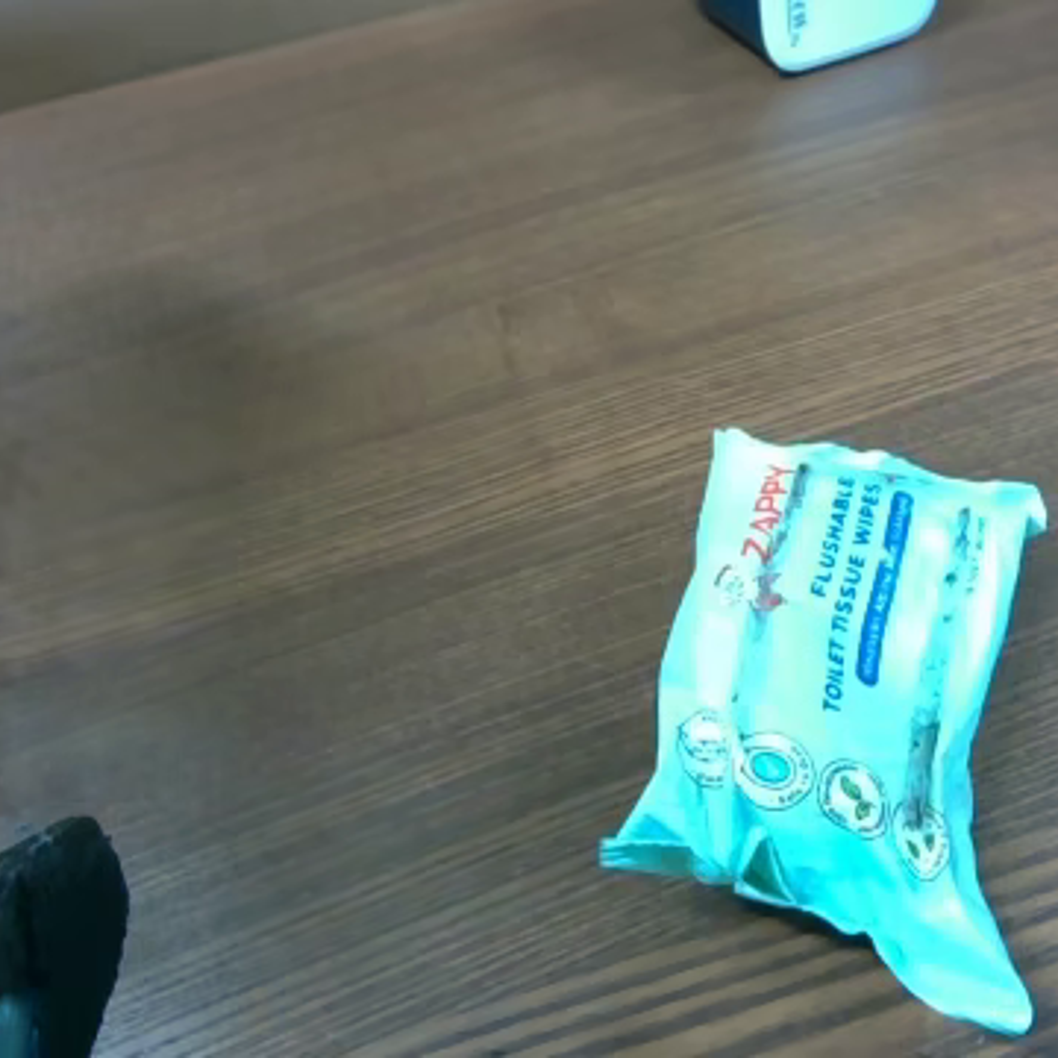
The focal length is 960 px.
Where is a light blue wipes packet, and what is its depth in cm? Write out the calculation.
Pixel: (839, 627)
Opposite edges: (821, 916), (943, 480)
Size in the image = √((943 − 821)² + (916 − 480)²) = 453 px
True size ≈ 9.2 cm
Depth = focal length × true size ÷ size in the image = 960 × 9.2 ÷ 453 = 19.5 cm
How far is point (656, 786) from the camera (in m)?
0.191
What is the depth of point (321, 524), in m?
0.274
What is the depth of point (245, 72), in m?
0.484
